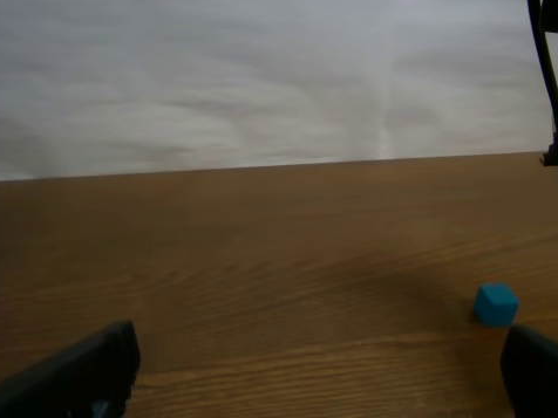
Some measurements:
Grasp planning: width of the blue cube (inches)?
1.5
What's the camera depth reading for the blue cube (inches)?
13.3
